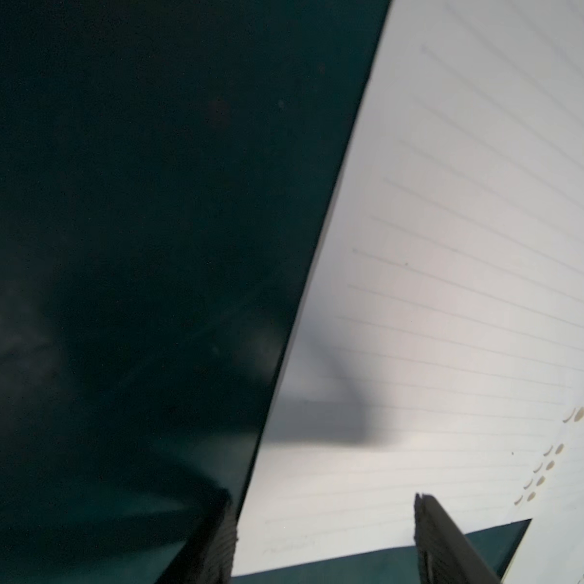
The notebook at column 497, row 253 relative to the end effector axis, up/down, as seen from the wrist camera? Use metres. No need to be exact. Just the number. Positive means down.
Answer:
-0.06
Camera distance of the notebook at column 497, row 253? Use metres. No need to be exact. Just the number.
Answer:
0.10
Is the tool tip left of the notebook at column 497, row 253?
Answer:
yes
